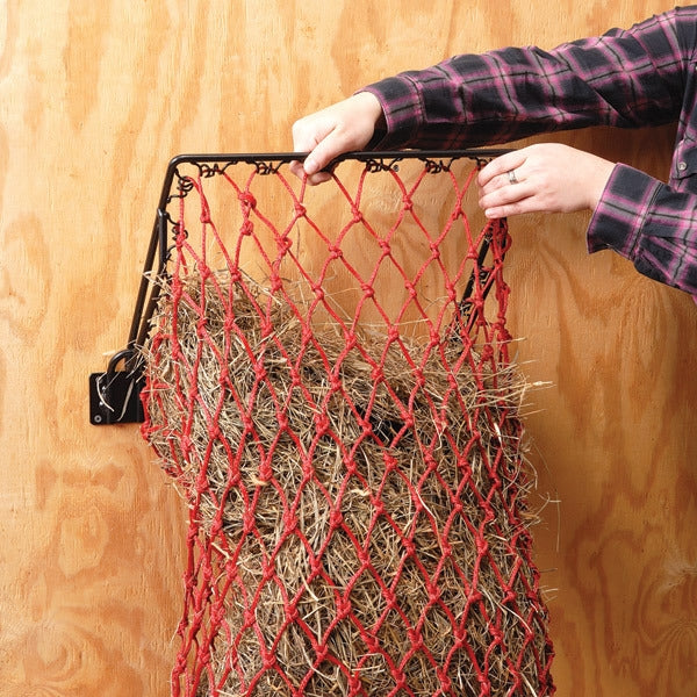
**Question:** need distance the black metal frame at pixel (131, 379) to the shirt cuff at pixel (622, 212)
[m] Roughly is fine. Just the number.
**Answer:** 0.7

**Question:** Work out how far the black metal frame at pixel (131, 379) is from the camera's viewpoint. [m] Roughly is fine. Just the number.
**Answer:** 1.7

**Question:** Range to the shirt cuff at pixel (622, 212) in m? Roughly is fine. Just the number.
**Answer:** 1.4

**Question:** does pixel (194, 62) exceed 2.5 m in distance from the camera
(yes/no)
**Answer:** No.

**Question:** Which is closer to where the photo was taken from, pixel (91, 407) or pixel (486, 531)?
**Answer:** pixel (486, 531)

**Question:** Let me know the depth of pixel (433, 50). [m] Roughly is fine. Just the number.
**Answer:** 1.7

